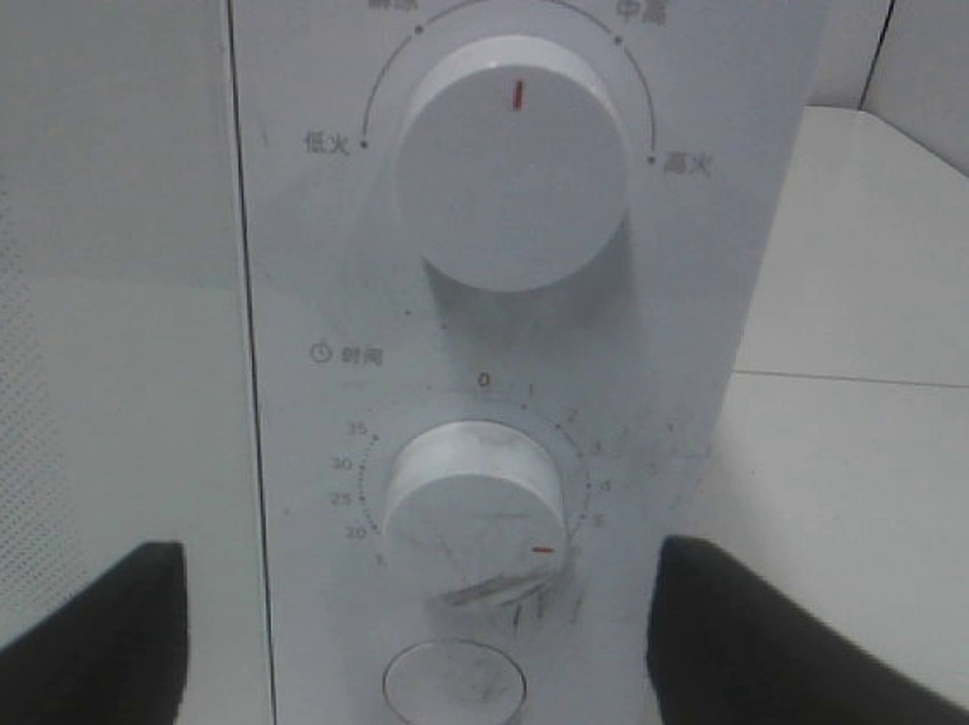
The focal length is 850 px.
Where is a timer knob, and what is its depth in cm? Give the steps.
Position in the image: (475, 506)
Edges: (381, 522), (563, 501)
Size in pixels = √((563 - 381)² + (522 - 501)²) = 183 px
True size ≈ 3.6 cm
Depth = focal length · true size / size in pixels = 850 · 3.6 / 183 = 16.7 cm
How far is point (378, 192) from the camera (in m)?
0.151
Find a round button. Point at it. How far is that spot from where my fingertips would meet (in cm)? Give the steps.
Where the fingertips would meet: at (421, 601), depth ≈ 12.0 cm
Round button: at (455, 691), depth ≈ 21.8 cm
Ahead = object depth - fingertip depth = 21.8 - 12.0 = 9.8 cm
Right of the fingertips ≈ 0.9 cm
Down from the fingertips ≈ 4.8 cm
Straight-line distance = √(ahead² + right² + down²) = √(9.8² + 0.9² + 4.8²) = 10.9 cm
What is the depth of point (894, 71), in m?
0.866
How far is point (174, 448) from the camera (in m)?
0.186
